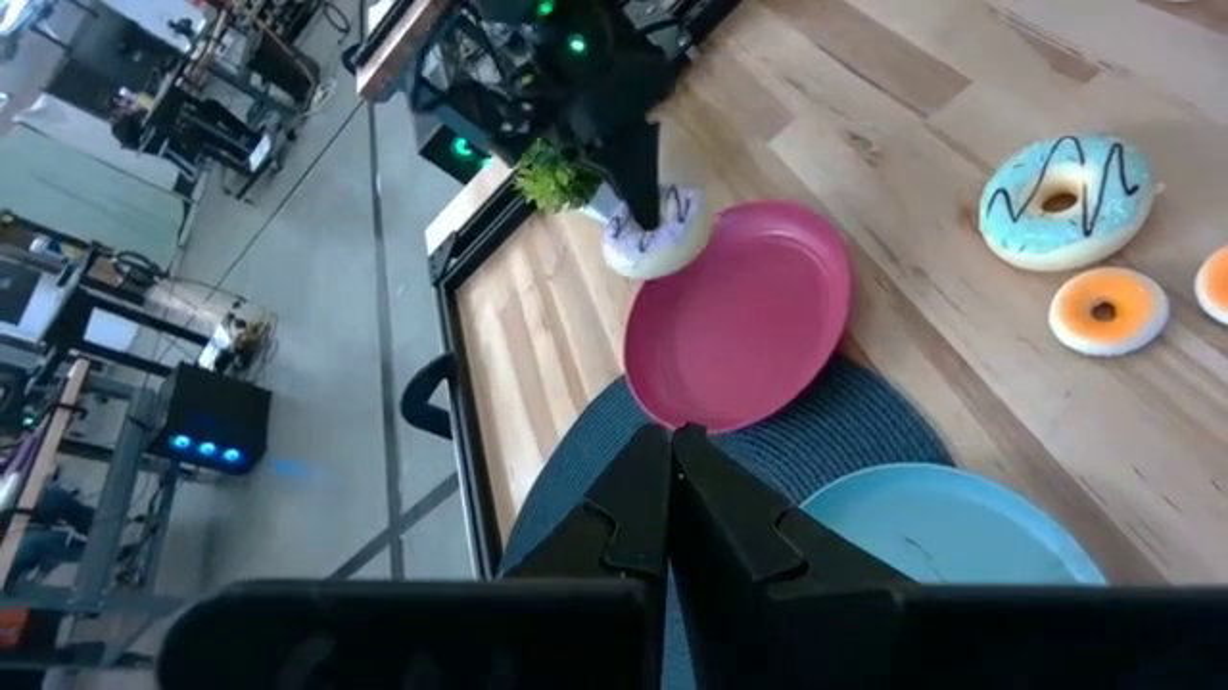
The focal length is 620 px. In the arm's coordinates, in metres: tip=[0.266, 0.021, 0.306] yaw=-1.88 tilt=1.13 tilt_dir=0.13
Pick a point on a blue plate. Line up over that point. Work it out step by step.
Blue plate: at (944, 524)
Going straight down, the gripper lands at: (1071, 664)
Gap right in the picture: about -0.032 m
Gap up in the picture: about 0.073 m
Picture right, in the arm's axes = (cos(yaw), sin(yaw)) = (cos(-1.88), sin(-1.88)) = (-0.304, -0.953)
Picture up, in the arm's axes = (-sin(yaw), cos(yaw)) = (0.953, -0.304)
Move = gap right * picture right + gap up * picture up = -0.032 * (-0.304, -0.953) + 0.073 * (0.953, -0.304) = (0.079, 0.008) m
New position = tip + move = (0.266, 0.021) + (0.079, 0.008) = (0.345, 0.029) m
Length of the move = sqrt(0.079^2 + 0.008^2) = 0.079 m
Already lined up (within 0.02 m)? 0.079 >= 0.02, so no
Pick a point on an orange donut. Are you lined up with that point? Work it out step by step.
Orange donut: at (1109, 303)
Going straight down, the gripper lands at: (1071, 664)
Gap right in the picture: about 0.084 m
Gap up in the picture: about 0.165 m
Picture right, in the arm's axes = (cos(yaw), sin(yaw)) = (cos(-1.88), sin(-1.88)) = (-0.304, -0.953)
Picture up, in the arm's axes = (-sin(yaw), cos(yaw)) = (0.953, -0.304)
Move = gap right * picture right + gap up * picture up = 0.084 * (-0.304, -0.953) + 0.165 * (0.953, -0.304) = (0.132, -0.130) m
New position = tip + move = (0.266, 0.021) + (0.132, -0.130) = (0.398, -0.109) m
Length of the move = sqrt(0.132^2 + (-0.130)^2) = 0.185 m
Lined up (within 0.02 m)? 0.185 >= 0.02, so no
